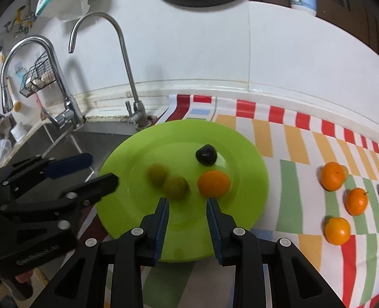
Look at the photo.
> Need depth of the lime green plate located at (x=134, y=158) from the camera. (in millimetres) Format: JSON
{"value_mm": 225}
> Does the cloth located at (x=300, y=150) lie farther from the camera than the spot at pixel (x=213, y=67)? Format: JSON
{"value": false}
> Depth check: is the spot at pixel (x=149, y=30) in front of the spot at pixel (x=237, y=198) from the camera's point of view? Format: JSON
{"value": false}
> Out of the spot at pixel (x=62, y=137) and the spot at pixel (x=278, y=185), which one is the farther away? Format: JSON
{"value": "spot at pixel (x=62, y=137)"}
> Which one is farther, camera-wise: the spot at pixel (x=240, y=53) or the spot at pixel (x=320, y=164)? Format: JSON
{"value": "spot at pixel (x=240, y=53)"}
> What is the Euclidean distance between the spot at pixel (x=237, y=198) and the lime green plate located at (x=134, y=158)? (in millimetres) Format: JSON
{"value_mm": 155}
